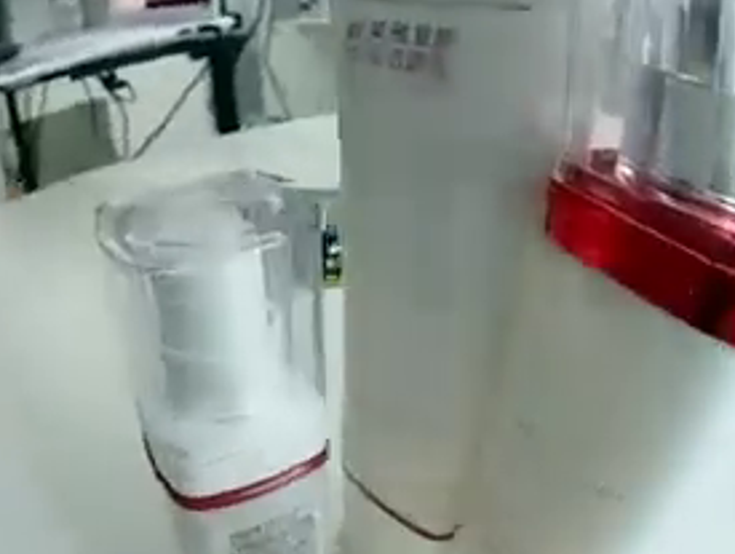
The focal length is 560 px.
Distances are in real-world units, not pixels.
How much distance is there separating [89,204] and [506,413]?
0.43m

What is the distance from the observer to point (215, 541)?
0.08m

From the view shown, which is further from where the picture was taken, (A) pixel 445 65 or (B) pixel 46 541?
(B) pixel 46 541

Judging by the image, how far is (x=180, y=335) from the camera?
0.07 meters

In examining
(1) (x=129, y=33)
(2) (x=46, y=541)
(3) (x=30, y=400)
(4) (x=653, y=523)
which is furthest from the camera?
(1) (x=129, y=33)

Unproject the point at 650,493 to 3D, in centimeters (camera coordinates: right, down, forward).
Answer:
(4.3, 2.7, 7.0)

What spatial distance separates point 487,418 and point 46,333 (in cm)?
24.6

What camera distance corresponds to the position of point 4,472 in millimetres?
174

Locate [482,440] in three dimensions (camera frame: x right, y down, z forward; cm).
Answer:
(2.3, 3.1, 10.6)

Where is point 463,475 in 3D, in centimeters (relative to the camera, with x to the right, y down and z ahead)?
(2.2, 4.1, 11.4)

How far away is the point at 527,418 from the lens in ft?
0.29

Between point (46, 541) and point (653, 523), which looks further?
point (46, 541)

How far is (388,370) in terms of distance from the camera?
0.12 m

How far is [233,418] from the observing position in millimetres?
77

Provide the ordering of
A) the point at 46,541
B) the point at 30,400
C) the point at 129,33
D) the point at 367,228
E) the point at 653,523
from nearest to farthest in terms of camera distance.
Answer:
the point at 653,523 → the point at 367,228 → the point at 46,541 → the point at 30,400 → the point at 129,33

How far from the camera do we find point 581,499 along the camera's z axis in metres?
0.08

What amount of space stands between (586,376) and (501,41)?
0.167 feet

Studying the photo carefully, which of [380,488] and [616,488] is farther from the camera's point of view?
[380,488]

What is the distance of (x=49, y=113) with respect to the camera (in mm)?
1507

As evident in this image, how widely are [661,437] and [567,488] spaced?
0.069 feet

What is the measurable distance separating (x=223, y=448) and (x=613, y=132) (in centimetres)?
7.3

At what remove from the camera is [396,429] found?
0.402 feet

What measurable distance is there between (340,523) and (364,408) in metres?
0.06
